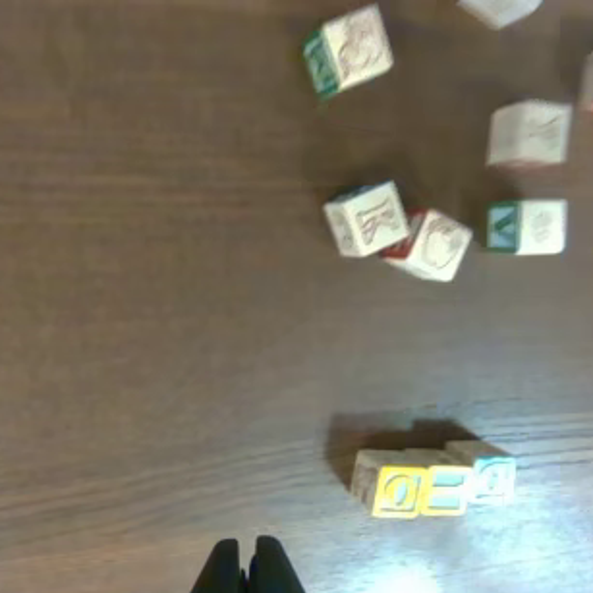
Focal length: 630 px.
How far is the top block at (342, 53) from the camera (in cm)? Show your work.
True span ≈ 4.0 cm
Edges: (308, 67), (386, 36)
Apparent span = √((386 - 308)² + (67 - 36)²) = 84 px
Depth = focal length · true span / apparent span = 630 · 4.0 / 84 = 30.0 cm
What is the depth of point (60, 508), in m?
0.336
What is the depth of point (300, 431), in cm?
36.8
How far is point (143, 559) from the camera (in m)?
0.354
